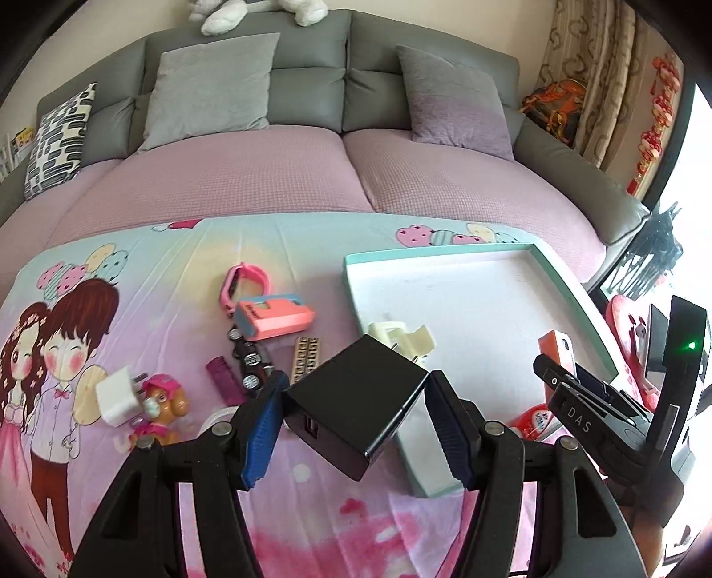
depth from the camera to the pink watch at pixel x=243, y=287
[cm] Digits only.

27.1

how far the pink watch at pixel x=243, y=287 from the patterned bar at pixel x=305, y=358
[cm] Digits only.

11.1

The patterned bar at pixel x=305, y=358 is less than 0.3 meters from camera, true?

Yes.

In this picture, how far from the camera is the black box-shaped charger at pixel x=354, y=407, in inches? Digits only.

3.6

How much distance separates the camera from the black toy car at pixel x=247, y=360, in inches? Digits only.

7.6

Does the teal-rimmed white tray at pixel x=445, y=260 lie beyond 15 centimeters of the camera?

Yes.

